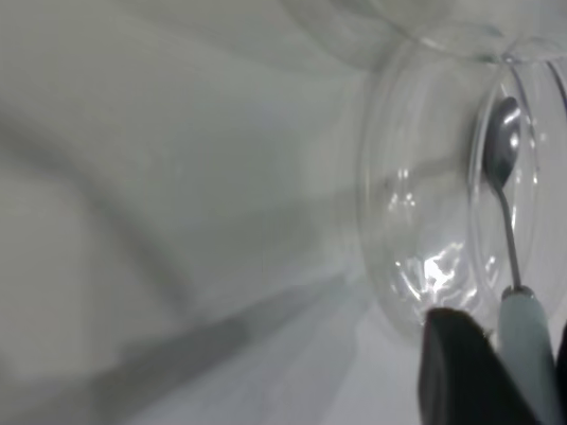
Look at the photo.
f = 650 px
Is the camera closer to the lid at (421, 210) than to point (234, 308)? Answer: no
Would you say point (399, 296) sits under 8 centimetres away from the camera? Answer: no
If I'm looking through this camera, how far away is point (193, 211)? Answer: 12.3 centimetres
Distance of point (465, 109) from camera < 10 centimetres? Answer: no
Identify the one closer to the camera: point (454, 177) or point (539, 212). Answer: point (454, 177)
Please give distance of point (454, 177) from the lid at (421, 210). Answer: 2.1 centimetres
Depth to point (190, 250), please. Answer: 12.3 centimetres
